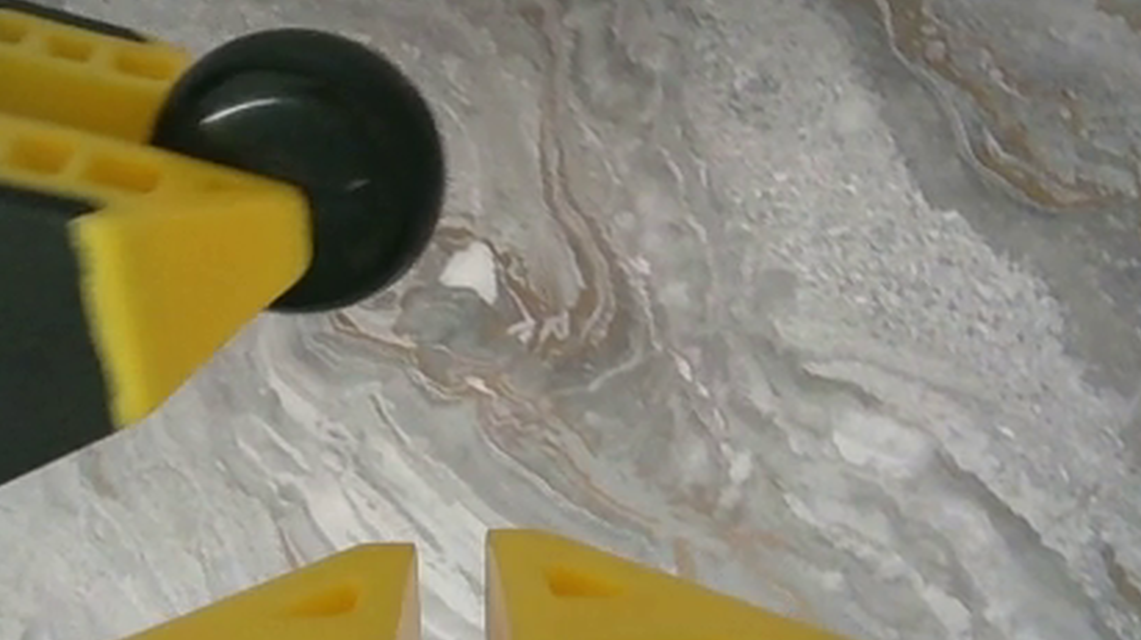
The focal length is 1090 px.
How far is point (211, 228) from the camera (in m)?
0.141
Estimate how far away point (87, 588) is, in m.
0.393
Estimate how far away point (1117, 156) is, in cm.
27.7
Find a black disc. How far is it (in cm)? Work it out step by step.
Location: (308, 112)
Opposite edges: (232, 43), (400, 273)
Size in pixels = √((400 − 232)² + (273 − 43)²) = 285 px
Real size ≈ 4.2 cm
Distance from the camera = focal length × real size ÷ size in pixels = 1090 × 4.2 ÷ 285 = 16.1 cm
